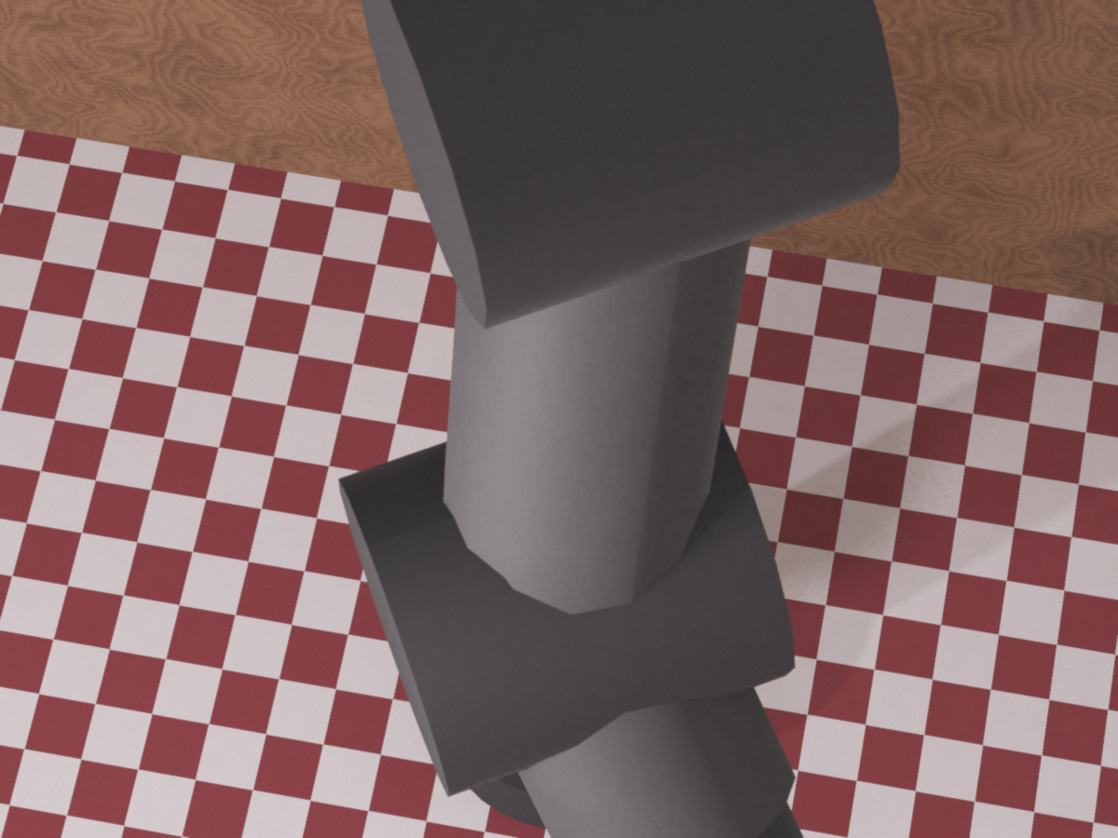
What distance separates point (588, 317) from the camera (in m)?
0.627

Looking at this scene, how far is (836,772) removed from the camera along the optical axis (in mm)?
1205

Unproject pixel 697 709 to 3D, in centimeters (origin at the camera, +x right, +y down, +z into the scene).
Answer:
(3.2, 6.7, 72.2)

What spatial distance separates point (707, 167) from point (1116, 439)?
27.50 inches

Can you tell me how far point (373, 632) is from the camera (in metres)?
1.232

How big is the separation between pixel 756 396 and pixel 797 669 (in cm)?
11.8

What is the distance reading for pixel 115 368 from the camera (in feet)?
4.194

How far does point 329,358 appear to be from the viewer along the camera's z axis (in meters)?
1.278

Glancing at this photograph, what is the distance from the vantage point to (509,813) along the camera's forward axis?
46.93 inches

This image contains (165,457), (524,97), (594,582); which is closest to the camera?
(524,97)

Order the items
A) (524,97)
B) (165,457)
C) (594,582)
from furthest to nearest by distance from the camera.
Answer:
(165,457)
(594,582)
(524,97)

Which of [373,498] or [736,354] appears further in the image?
[736,354]

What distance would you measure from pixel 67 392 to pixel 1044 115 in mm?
413

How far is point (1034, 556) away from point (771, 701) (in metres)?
0.121

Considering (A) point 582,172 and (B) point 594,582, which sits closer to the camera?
(A) point 582,172

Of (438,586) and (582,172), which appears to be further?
(438,586)

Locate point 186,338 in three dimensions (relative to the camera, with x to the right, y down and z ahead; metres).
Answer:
(-0.153, -0.033, 1.283)

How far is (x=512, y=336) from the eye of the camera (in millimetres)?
640

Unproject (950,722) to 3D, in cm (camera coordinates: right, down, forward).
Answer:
(15.2, 11.8, 121.2)

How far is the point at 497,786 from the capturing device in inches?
46.15

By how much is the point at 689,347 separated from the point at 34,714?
2.093 ft

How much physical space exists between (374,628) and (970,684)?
0.771ft

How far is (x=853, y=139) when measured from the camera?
59.5cm
